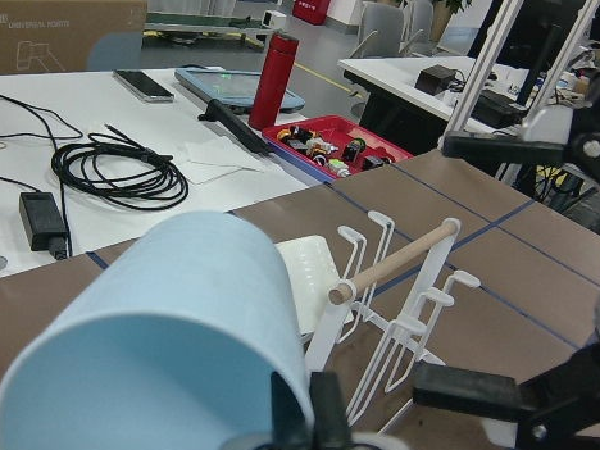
camera to the surface at (x=394, y=168) distance pls
I need it in cm. Roughly is fine.

122

Of the surface at (x=9, y=119) and the surface at (x=346, y=162), which lies nearer to the camera?

surface at (x=9, y=119)

Depth reading at the surface at (x=539, y=303) (cm)? Roughly is fine.

93

From the camera's point of view, which is nearer: the surface at (x=182, y=430) or the surface at (x=446, y=213)?

surface at (x=182, y=430)

How far does the surface at (x=469, y=380) lie from the point of view of this shot (cm)? Roughly is fine.

23

If I drew a straight line from the surface at (x=182, y=430) to the surface at (x=469, y=380), how long would it be (cm)? Roughly is fine.

11

